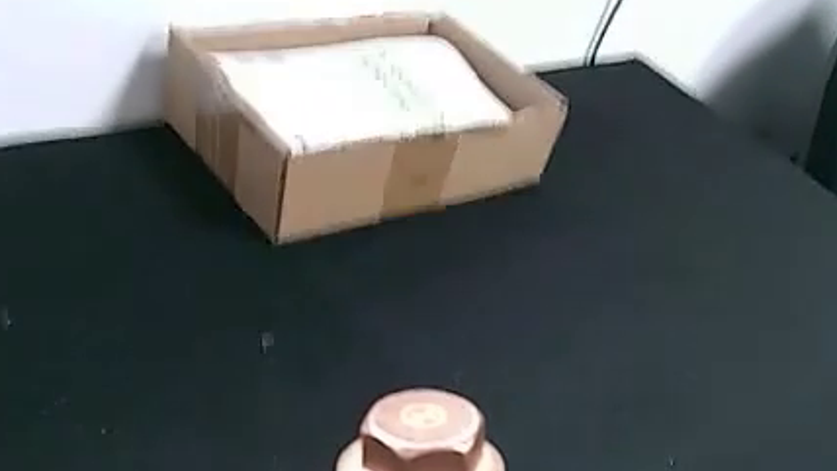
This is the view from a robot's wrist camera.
Query: How long is the cardboard box near (358, 184) at its longest point, in cm?
Result: 19.8
